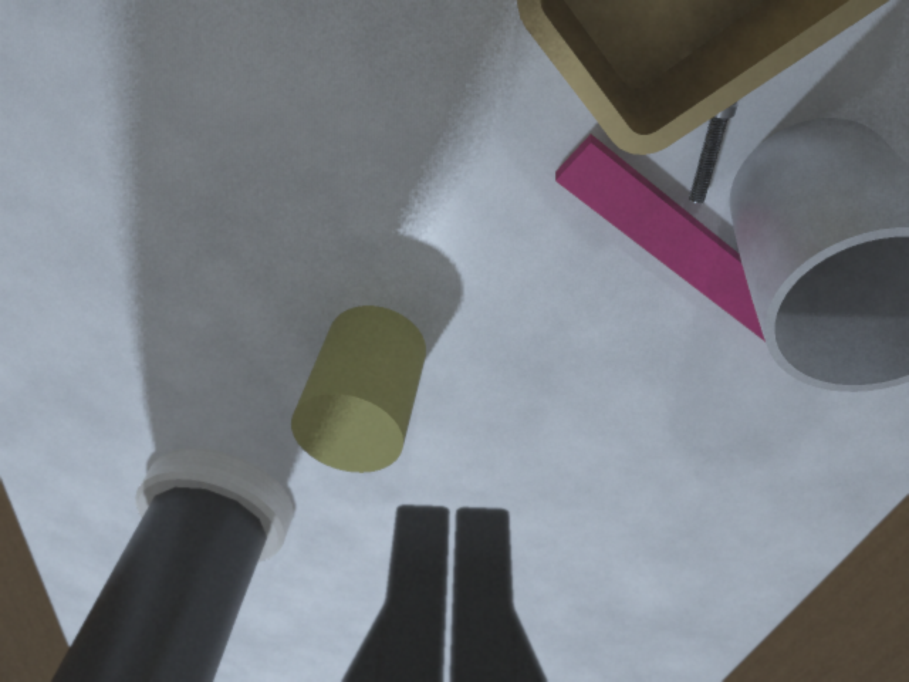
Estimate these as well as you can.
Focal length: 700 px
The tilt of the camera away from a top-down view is 41 degrees.
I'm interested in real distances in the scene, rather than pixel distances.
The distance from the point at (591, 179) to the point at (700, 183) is 39 millimetres.
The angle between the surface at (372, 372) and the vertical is 0 degrees.
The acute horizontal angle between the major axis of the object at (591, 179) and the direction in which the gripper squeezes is 34 degrees.
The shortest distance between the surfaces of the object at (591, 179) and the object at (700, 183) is 5 millimetres.
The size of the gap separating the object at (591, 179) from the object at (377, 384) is 97 millimetres.
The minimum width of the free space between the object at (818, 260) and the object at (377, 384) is 138 millimetres.
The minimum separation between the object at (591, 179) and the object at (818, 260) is 6 millimetres.
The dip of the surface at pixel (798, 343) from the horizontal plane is 90 degrees.
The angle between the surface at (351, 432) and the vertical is 90 degrees.
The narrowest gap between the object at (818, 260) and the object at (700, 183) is 9 millimetres.
